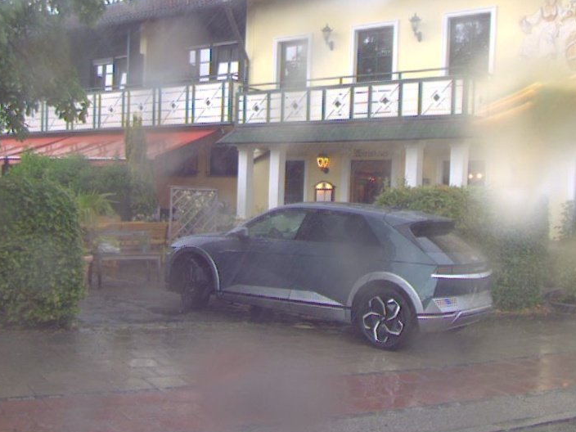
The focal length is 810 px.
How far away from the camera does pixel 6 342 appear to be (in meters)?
8.43

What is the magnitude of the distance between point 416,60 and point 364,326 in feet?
31.7

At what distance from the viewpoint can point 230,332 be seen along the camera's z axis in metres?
9.36

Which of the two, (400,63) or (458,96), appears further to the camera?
(400,63)

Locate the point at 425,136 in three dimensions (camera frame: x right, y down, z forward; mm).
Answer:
(2947, -1661, 17773)

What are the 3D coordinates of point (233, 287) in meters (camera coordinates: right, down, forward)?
(-0.74, 0.92, 10.76)

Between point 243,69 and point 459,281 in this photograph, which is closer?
point 459,281

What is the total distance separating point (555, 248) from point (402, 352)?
6.04 meters

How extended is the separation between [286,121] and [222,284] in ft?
31.6

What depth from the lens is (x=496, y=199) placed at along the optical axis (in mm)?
13114

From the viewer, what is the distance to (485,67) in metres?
17.0

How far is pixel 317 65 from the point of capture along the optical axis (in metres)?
19.4

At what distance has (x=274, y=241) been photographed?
10.4m

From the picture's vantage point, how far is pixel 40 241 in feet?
28.7

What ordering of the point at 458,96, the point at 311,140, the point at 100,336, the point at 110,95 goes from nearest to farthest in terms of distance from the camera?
the point at 100,336, the point at 458,96, the point at 311,140, the point at 110,95

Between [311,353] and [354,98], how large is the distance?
951cm

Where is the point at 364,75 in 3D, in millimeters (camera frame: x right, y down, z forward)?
(1588, -2833, 17132)

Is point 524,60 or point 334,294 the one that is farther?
point 524,60

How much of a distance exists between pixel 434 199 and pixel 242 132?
768cm

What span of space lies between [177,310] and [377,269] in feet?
8.90

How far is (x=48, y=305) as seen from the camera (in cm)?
892

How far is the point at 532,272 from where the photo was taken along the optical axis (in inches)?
547

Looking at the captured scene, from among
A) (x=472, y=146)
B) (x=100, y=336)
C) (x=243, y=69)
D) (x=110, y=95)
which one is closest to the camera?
(x=100, y=336)
